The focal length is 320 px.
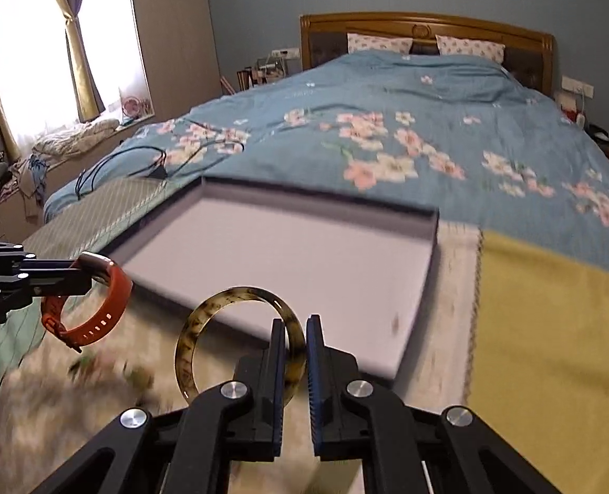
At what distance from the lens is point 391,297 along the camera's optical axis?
254 millimetres

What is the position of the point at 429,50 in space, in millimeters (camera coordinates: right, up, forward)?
(807, 1257, 1676)

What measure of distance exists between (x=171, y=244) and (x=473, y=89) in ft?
5.184

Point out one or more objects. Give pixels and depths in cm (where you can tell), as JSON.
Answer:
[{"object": "box", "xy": [291, 264], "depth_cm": 29.5}, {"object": "tortoiseshell bangle", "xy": [203, 317]}, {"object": "black cable", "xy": [123, 169]}]

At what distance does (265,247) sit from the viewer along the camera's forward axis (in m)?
0.319

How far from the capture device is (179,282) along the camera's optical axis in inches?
11.30

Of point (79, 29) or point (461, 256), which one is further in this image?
point (79, 29)

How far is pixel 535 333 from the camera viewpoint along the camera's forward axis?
0.662 feet

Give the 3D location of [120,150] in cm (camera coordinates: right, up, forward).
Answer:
(-64.2, 34.2, 96.5)

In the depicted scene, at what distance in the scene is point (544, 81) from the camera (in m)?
1.419

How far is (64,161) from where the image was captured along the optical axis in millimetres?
1666

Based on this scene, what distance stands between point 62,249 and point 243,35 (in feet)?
9.015

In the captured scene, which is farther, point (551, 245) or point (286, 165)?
point (286, 165)

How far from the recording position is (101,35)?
5.891 ft

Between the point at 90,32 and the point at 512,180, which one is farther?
the point at 90,32

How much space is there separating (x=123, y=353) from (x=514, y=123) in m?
1.262

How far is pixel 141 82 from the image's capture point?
82.37 inches

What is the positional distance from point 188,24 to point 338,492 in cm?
306.8
